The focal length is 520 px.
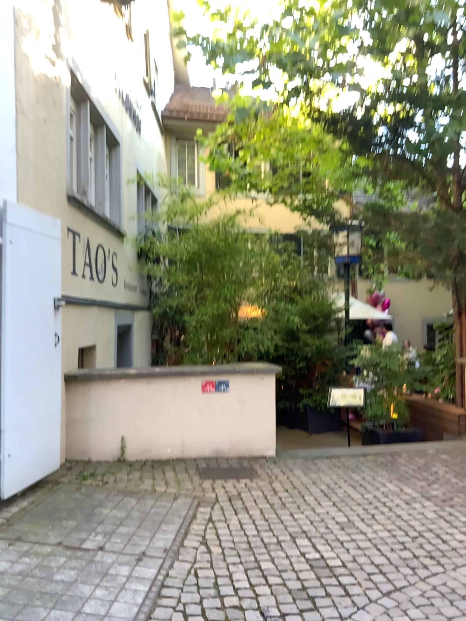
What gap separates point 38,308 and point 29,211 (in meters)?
0.71

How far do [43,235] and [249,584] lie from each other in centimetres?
272

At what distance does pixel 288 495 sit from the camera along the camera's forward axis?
419cm

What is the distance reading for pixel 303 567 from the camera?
297 cm

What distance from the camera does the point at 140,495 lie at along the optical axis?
3.98 m

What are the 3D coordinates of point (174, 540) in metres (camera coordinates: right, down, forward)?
(-0.36, 1.48, 3.23)

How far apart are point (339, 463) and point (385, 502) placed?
92 centimetres

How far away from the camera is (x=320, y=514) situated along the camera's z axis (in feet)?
12.5

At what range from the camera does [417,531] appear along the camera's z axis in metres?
3.55

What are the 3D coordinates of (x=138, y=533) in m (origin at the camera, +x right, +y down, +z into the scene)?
(-0.59, 1.46, 3.29)

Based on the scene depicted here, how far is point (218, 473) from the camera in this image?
181 inches

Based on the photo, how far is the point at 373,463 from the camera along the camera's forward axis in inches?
195

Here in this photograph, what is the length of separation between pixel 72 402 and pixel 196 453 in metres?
1.29

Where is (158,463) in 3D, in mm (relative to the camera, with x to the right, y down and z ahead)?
(-676, 1455, 4727)

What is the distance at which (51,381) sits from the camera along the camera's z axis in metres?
4.01

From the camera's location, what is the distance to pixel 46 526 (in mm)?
3326
